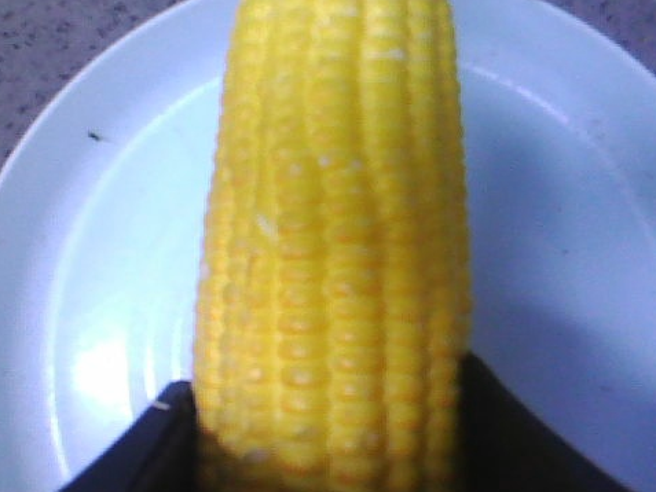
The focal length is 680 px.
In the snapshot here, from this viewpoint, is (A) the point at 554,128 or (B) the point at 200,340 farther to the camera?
(A) the point at 554,128

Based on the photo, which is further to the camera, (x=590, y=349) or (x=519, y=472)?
(x=590, y=349)

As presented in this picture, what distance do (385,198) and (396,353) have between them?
0.077ft

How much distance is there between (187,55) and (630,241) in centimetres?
11.5

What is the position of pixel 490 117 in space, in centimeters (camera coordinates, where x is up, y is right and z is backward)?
(3.1, 3.9, -16.5)

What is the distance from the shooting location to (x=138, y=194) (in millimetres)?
176

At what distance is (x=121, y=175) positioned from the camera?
17.6cm

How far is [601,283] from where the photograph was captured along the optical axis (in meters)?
0.158

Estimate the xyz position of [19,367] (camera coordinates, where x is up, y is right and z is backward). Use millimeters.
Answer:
(-30, -75, -165)

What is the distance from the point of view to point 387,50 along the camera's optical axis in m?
0.109

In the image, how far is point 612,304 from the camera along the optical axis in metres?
0.157

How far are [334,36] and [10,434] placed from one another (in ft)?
0.400

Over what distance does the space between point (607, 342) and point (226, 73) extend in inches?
4.10

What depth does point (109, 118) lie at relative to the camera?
0.172m

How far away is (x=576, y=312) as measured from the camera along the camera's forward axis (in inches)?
6.26

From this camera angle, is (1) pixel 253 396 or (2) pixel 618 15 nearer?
(1) pixel 253 396

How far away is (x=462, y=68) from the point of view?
16.6 cm

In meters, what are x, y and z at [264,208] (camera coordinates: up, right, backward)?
(0.006, -0.010, -0.106)

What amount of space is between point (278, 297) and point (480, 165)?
0.277 ft

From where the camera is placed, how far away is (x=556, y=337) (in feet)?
0.521

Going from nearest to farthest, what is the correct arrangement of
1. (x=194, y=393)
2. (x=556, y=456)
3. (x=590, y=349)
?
(x=556, y=456)
(x=194, y=393)
(x=590, y=349)

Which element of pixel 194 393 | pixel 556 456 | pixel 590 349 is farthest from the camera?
pixel 590 349

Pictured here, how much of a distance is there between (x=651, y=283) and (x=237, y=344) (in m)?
0.101
